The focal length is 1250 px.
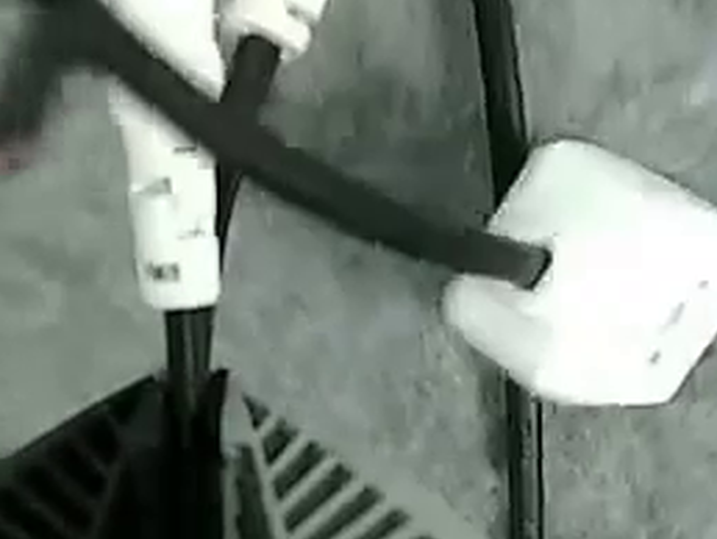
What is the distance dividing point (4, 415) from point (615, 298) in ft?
0.340

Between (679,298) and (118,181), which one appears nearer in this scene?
(679,298)

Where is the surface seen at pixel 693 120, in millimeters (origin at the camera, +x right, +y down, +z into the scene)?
(48, -21, 186)

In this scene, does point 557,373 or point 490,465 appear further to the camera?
point 490,465

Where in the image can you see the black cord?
(184, 337)

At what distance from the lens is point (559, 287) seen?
16.9 cm

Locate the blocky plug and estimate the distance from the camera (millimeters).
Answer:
(610, 282), 168 millimeters

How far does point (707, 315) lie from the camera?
0.171 metres

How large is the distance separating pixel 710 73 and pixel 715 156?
0.012 metres

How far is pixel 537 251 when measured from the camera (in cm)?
16.6

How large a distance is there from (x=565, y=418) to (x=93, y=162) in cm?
8.4

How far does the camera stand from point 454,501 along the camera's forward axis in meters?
0.201

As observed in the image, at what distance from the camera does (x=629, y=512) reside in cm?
19.7

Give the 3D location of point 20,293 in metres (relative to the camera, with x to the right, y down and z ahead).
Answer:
(-0.056, 0.004, 0.204)

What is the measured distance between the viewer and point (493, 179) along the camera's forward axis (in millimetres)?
191

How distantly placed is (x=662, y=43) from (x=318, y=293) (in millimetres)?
63

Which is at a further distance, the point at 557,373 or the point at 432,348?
the point at 432,348

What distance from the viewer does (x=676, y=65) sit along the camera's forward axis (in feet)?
0.607

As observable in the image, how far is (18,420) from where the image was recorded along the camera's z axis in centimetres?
20.8
